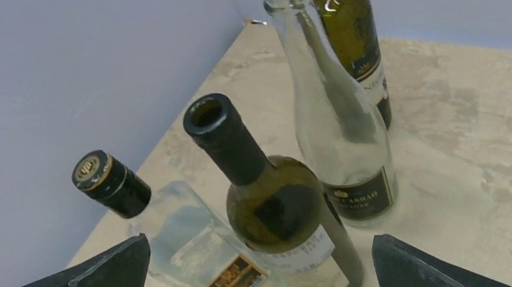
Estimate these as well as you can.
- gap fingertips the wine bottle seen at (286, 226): 11.9 centimetres
